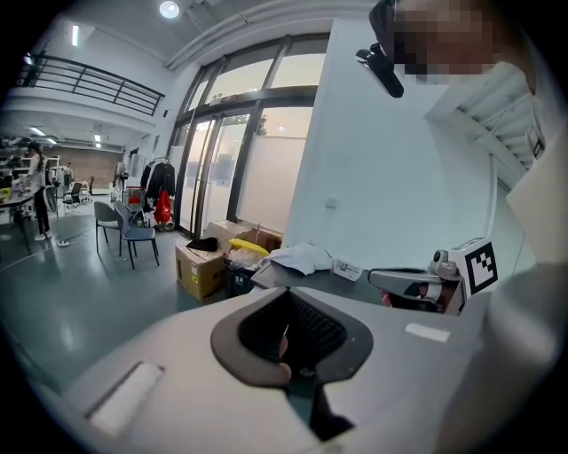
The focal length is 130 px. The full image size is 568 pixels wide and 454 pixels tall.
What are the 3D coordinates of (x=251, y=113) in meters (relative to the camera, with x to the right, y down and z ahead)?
(-0.495, -1.605, 1.603)

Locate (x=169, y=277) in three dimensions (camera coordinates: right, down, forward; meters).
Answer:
(-1.360, 0.639, 1.228)

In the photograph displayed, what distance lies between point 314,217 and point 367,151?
788mm

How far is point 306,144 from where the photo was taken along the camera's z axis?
1153mm

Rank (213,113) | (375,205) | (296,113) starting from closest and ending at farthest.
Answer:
(375,205) < (296,113) < (213,113)

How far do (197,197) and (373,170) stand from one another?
253.4 centimetres

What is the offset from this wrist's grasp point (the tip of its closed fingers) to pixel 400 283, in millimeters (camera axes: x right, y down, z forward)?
(149, 28, 31)

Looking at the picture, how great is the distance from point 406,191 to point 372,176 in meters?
0.347

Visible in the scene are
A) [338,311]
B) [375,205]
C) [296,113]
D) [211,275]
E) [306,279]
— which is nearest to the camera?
[338,311]

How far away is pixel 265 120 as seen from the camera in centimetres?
162.6

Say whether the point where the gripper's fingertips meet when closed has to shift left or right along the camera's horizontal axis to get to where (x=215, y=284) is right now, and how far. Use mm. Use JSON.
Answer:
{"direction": "left", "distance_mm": 734}

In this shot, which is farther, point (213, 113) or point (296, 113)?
point (213, 113)

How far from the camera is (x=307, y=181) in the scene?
3.960 ft

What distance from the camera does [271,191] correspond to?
1.676 m

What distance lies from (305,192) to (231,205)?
1.155 meters

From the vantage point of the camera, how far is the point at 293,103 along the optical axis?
1.455 meters

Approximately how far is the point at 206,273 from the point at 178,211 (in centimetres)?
209.4

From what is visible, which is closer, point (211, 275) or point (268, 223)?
point (211, 275)

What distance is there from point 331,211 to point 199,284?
1386mm

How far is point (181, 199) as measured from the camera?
7.616ft

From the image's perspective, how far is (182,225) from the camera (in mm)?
2391

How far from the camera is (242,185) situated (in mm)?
1812

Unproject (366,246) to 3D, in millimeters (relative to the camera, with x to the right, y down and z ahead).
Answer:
(734, 209, 1098)

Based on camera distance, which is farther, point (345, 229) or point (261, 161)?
point (261, 161)

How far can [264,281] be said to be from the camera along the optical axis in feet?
1.614

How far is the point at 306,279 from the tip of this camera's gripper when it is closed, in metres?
0.496

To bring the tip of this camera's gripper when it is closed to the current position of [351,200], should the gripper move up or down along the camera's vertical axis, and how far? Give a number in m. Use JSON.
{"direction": "up", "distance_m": 0.257}
